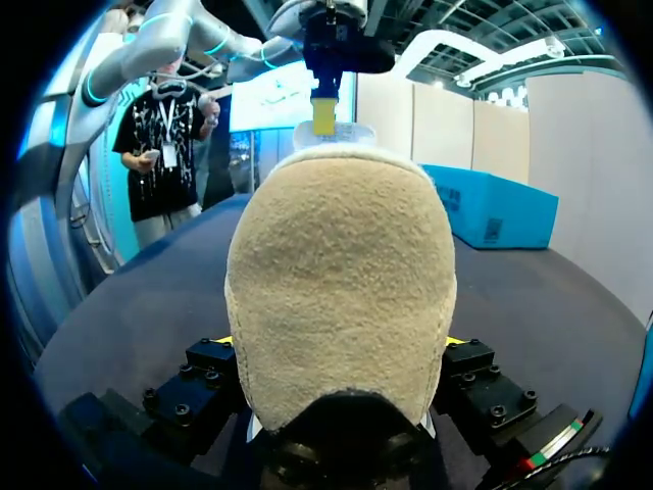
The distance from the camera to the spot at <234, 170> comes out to one hundred ninety-five centimetres.
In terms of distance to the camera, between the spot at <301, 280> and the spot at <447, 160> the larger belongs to the spot at <447, 160>.
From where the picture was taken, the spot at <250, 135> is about one hundred eighty-two centimetres away.
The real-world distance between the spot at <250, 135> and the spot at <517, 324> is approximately two hundred thirty-six centimetres.
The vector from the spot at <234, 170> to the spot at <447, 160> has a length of two hundred thirty-two centimetres.
